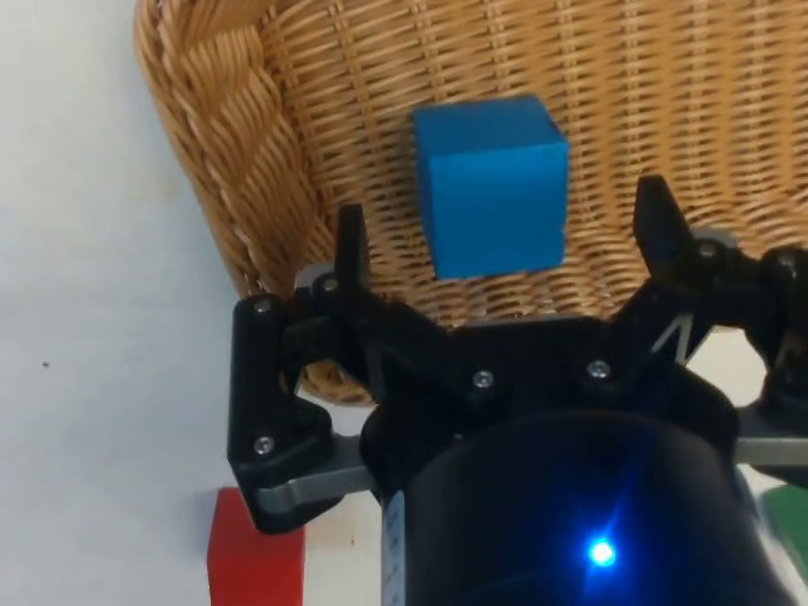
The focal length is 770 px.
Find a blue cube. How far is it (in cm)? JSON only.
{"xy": [493, 160], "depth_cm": 26.1}
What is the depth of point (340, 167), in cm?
31.7
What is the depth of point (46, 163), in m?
0.324
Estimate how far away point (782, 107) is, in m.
0.316
